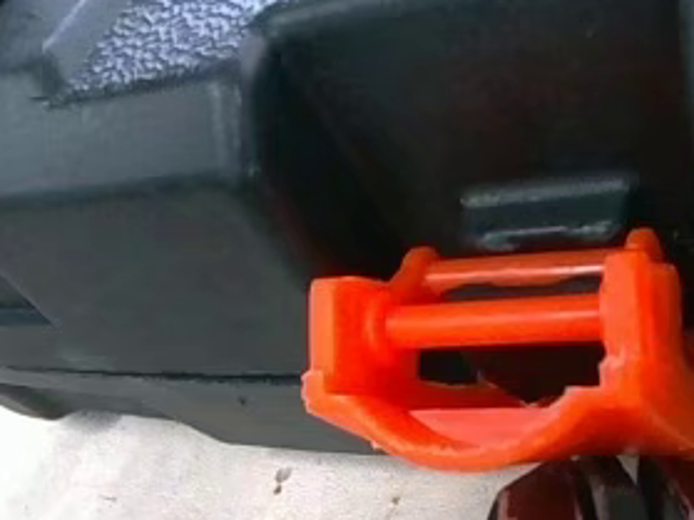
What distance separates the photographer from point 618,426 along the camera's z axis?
71 millimetres

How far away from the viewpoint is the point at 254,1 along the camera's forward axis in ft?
0.266

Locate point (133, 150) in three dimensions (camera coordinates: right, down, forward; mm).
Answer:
(-17, -8, 83)

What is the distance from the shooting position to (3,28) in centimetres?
10.1

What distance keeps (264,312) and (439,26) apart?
3.3 cm

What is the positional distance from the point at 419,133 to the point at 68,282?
0.039 metres

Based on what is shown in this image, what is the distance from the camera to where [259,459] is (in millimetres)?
133

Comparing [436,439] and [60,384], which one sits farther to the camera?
[60,384]

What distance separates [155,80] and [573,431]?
0.043m

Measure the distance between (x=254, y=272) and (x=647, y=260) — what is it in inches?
1.37

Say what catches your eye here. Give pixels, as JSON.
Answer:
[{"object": "orange latch", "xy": [516, 366]}]

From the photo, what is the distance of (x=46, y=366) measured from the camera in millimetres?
126

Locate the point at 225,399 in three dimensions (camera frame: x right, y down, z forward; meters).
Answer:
(-0.014, 0.017, 0.118)

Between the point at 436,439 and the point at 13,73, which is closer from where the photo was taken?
the point at 436,439

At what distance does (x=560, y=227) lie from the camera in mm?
79

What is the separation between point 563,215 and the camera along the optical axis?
0.259ft

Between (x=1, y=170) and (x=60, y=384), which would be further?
(x=60, y=384)

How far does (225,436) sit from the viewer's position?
0.438 ft
